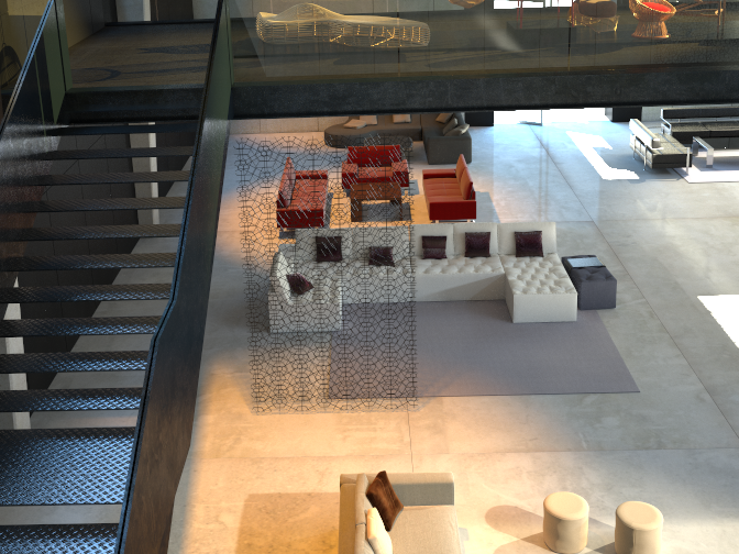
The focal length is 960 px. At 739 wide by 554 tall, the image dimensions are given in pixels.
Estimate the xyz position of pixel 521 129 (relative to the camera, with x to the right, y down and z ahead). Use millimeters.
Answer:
(3593, -3489, 22641)

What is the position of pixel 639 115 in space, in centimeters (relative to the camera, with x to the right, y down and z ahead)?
(642, -384, 2289)

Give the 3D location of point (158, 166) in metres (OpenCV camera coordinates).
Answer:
(-4.00, -2.09, 18.12)

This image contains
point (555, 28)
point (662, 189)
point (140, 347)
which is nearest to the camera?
point (140, 347)

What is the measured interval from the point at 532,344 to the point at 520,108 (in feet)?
12.6

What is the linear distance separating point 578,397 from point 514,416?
2.89 ft

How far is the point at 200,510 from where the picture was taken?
9.71 metres

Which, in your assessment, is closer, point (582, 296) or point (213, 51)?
point (213, 51)

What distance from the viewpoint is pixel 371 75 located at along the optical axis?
1558cm

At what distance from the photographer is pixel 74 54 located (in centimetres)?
1212

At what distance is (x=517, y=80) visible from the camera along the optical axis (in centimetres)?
985

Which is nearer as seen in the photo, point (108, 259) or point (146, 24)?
point (108, 259)

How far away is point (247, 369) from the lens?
1227 cm

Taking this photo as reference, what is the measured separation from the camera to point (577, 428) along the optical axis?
35.8ft

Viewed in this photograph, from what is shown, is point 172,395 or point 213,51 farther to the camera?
point 213,51

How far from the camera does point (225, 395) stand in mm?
11707

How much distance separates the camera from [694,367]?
12.1 metres

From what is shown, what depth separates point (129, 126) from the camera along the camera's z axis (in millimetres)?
9619

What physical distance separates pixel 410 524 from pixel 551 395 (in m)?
3.34

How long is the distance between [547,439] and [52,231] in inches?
221

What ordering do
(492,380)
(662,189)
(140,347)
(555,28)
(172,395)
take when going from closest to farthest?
1. (172,395)
2. (492,380)
3. (140,347)
4. (555,28)
5. (662,189)

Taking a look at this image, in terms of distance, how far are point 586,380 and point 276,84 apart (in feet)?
17.0

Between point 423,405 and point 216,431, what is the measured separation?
2385 millimetres
